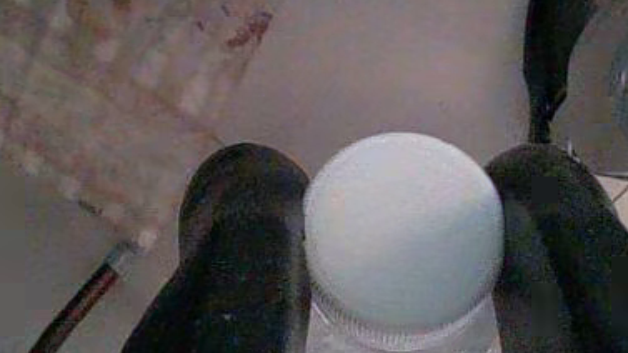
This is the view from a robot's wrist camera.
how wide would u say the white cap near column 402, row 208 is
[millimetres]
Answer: About 25 millimetres
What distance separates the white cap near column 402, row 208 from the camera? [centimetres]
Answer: About 8 centimetres
